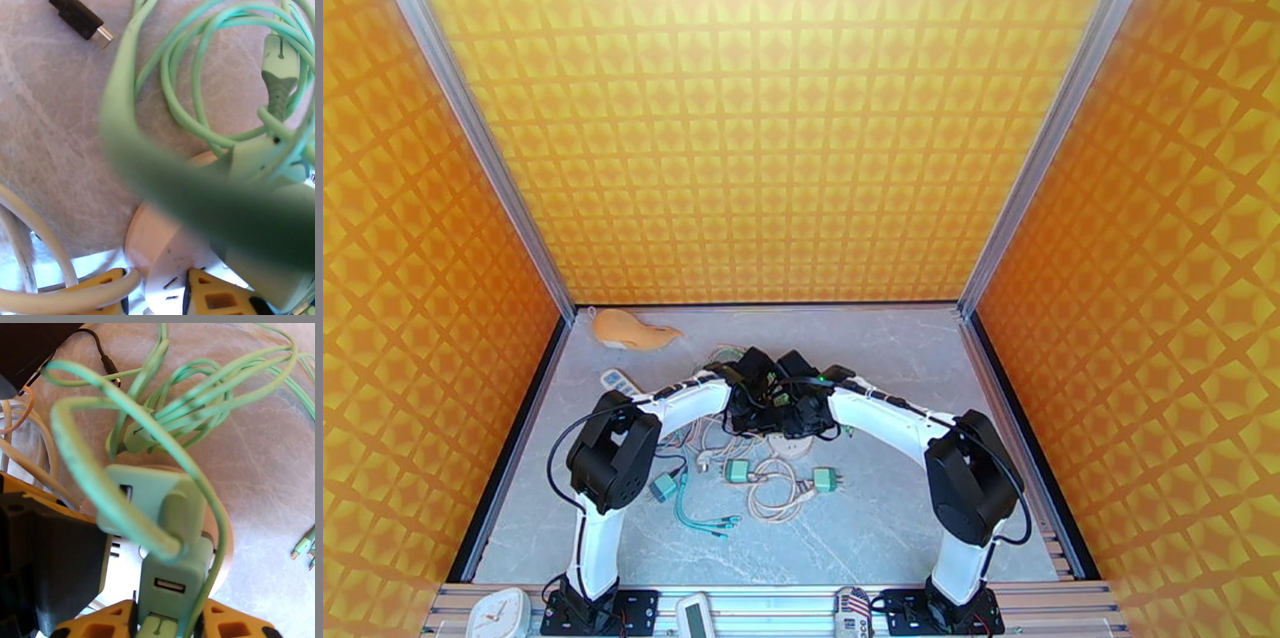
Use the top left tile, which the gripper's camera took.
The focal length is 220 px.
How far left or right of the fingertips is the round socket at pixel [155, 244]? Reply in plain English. 1 millimetre left.
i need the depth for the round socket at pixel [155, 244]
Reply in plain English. 79 millimetres.
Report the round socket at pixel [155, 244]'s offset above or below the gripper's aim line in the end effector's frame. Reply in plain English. Looks like 22 millimetres up.
